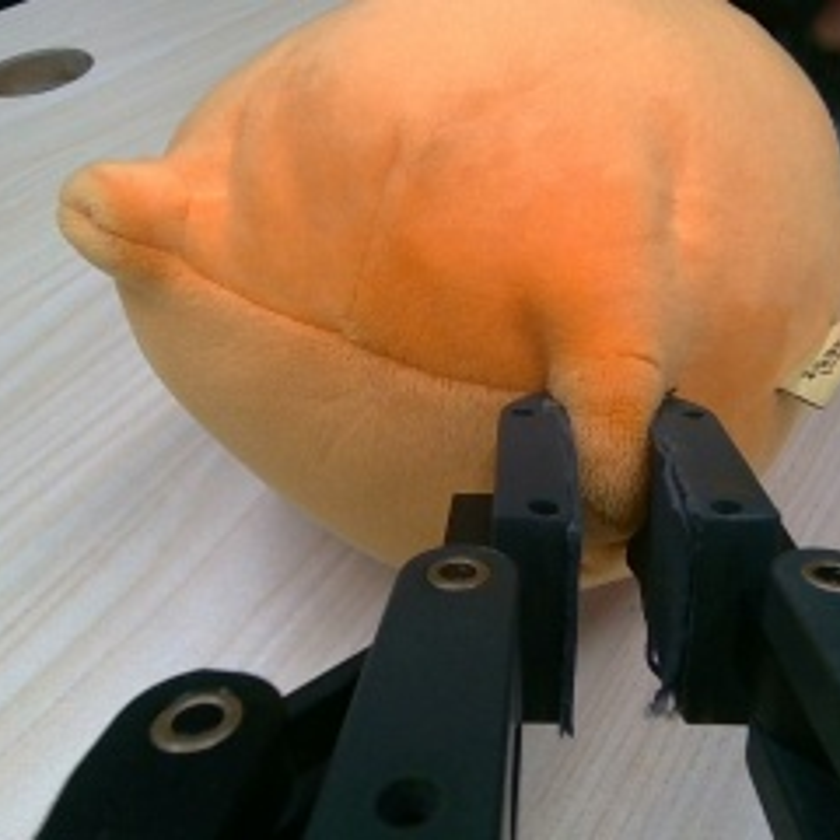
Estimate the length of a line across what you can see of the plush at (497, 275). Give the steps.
True size: about 11.2 cm
Edges: (233, 451), (798, 75)
Apparent size = sqrt((798 - 233)^2 + (451 - 75)^2) = 679 px
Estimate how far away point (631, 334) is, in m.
0.093
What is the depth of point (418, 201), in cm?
11.0
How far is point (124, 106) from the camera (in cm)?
31.7
